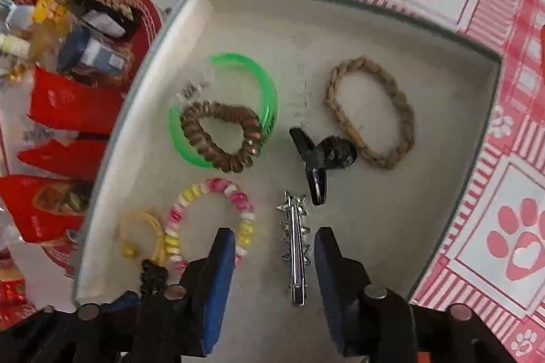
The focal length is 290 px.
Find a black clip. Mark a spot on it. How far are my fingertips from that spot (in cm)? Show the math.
Where the fingertips would meet: pixel (275, 245), depth ≈ 12.9 cm
Black clip: pixel (334, 153), depth ≈ 14.5 cm
Ahead = object depth - fingertip depth = 14.5 - 12.9 = 1.6 cm
Right of the fingertips ≈ 3.0 cm
Down from the fingertips ≈ -4.2 cm
Total distance = √(ahead² + right² + down²) = √(1.6² + 3.0² + (-4.2)²) = 5.4 cm
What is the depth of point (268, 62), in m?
0.18
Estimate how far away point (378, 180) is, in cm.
14.8
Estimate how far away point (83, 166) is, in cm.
40.8
